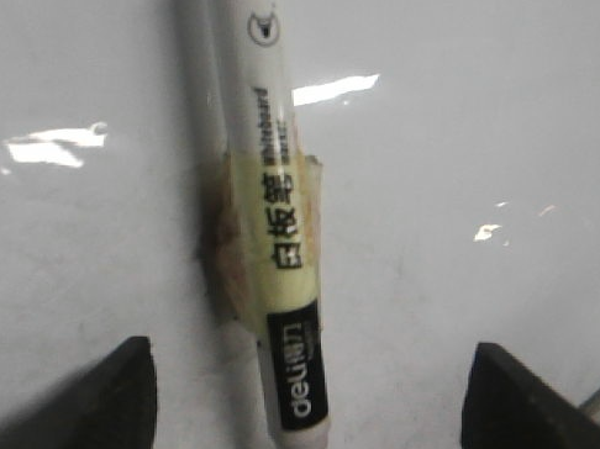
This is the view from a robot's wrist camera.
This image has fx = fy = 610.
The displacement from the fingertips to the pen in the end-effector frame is 0.3 inches left, 1.3 inches up and 0.8 inches forward.
